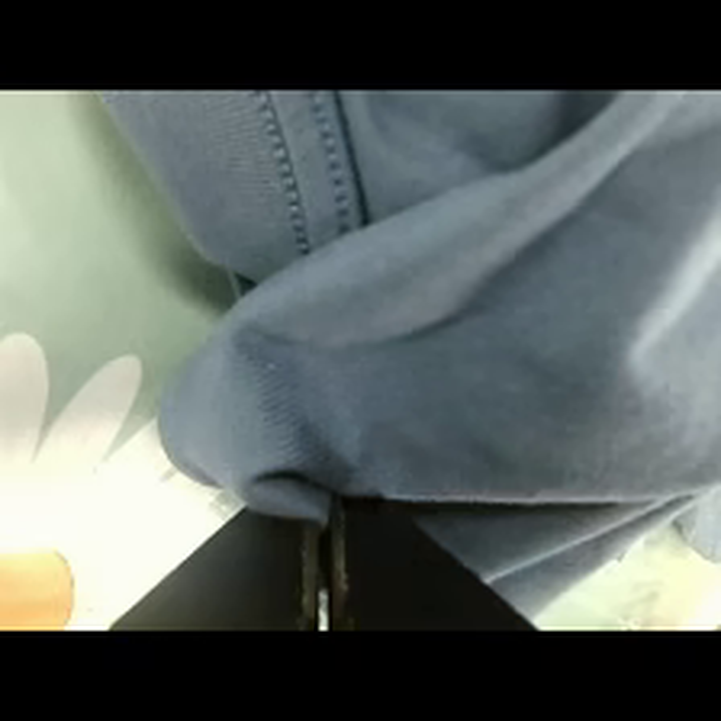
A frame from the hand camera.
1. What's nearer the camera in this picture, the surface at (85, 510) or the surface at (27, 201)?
the surface at (27, 201)
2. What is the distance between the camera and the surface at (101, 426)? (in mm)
160 millimetres
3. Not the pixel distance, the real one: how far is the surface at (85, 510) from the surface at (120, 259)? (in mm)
55 millimetres
